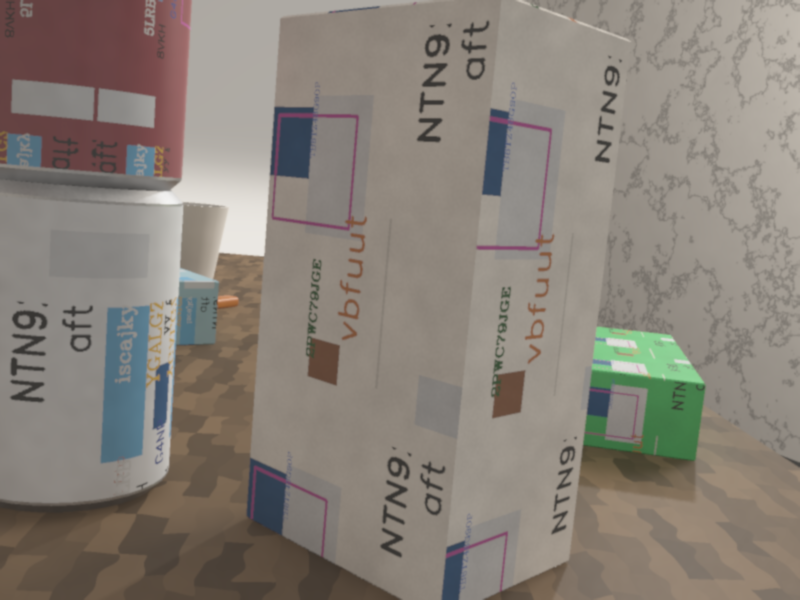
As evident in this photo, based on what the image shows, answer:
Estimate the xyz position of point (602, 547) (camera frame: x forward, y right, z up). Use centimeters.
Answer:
(30.7, 7.1, -8.7)

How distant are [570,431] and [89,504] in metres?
0.16

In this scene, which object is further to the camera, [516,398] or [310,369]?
[310,369]

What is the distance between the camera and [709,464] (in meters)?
0.42

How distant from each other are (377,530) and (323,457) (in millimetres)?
30

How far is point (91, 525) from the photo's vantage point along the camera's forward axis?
28.7cm

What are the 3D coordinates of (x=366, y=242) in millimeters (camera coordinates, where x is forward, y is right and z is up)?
(258, -10, 17)

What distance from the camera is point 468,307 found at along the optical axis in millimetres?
233

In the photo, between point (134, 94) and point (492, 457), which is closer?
point (492, 457)

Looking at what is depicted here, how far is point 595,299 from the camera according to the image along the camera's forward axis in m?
0.28

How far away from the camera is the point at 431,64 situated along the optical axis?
0.783 ft

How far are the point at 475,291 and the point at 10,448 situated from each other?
16.6 cm

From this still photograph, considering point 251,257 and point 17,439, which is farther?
point 251,257

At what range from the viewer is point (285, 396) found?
287 millimetres

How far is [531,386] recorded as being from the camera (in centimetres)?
25.9

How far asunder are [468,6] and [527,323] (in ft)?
0.29

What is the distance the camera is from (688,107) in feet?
12.94

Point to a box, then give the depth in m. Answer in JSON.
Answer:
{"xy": [433, 288], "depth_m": 0.241}
